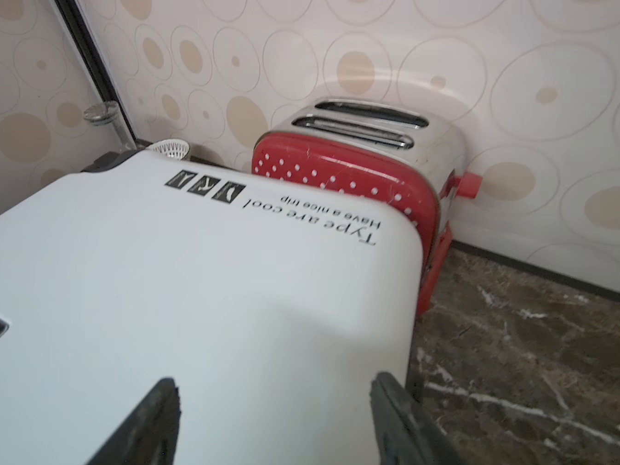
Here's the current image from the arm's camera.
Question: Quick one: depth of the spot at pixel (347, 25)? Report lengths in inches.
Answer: 16.2 inches

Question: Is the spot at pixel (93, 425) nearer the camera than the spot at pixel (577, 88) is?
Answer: yes

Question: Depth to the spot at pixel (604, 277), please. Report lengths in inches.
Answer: 18.2 inches

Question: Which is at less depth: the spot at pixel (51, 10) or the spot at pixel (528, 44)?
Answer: the spot at pixel (528, 44)

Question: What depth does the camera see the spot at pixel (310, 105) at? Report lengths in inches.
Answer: 17.2 inches

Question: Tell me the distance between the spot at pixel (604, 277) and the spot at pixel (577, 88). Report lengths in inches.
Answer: 9.8 inches

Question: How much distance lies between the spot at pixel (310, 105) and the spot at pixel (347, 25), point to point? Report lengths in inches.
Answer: 4.2 inches

